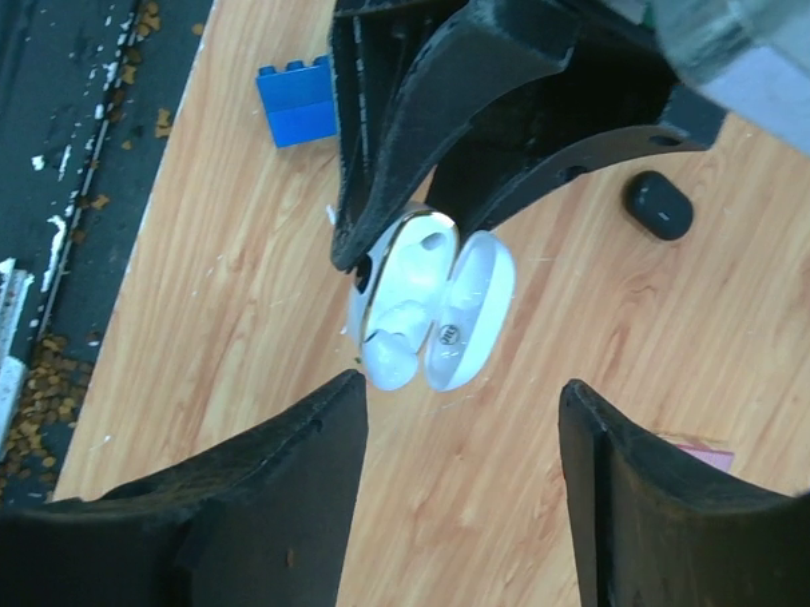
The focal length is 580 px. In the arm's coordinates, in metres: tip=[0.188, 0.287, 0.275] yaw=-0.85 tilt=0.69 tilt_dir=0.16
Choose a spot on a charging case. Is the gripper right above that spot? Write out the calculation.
Charging case: pixel (433, 293)
Where the gripper would land: (417, 339)
Offset right in the image ≈ 0.006 m
Offset up in the image ≈ 0.015 m
Image right, in the arm's axes = (cos(yaw), sin(yaw)) = (cos(-0.85), sin(-0.85)) = (0.660, -0.751)
Image up, in the arm's axes = (-sin(yaw), cos(yaw)) = (0.751, 0.660)
Move = offset right × image right + offset up × image up = 0.006 × (0.660, -0.751) + 0.015 × (0.751, 0.660) = (0.015, 0.005) m
Target = tip + move = (0.188, 0.287) + (0.015, 0.005) = (0.203, 0.292) m
Distance to move = √(0.015² + 0.005²) = 0.016 m
Lined up (within 0.02 m)? 0.016 < 0.02, so yes
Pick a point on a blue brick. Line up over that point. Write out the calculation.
Blue brick: pixel (296, 90)
Where the gripper would land: (417, 339)
Offset right in the image ≈ -0.011 m
Offset up in the image ≈ 0.089 m
Image right, in the arm's axes = (cos(yaw), sin(yaw)) = (cos(-0.85), sin(-0.85)) = (0.660, -0.751)
Image up, in the arm's axes = (-sin(yaw), cos(yaw)) = (0.751, 0.660)
Move = offset right × image right + offset up × image up = -0.011 × (0.660, -0.751) + 0.089 × (0.751, 0.660) = (0.060, 0.067) m
Target = tip + move = (0.188, 0.287) + (0.060, 0.067) = (0.248, 0.354) m
Distance to move = √(0.060² + 0.067²) = 0.090 m
Lined up before the move (within 0.02 m)? 0.090 ≥ 0.02, so no
